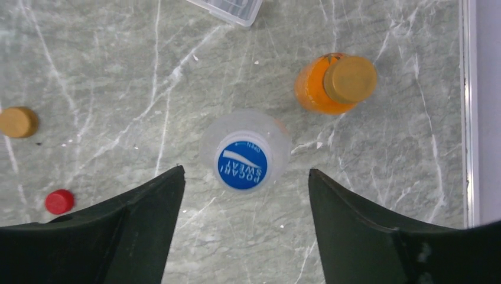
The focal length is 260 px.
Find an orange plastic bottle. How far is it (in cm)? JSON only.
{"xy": [336, 81], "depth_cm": 21.4}
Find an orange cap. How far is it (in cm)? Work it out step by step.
Location: (18, 116)
Endpoints: (19, 106), (19, 137)
Apparent size = 137 - 106 = 31 px
Real size ≈ 3.8 cm
Distance = focal length * real size / apparent size = 260 * 3.8 / 31 = 31.9 cm
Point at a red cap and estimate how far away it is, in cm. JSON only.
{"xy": [59, 200], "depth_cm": 33.1}
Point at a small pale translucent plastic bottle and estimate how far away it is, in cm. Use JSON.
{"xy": [246, 142], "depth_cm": 12.6}
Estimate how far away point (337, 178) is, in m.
0.347
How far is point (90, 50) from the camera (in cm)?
31.9
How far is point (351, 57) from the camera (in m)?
0.212
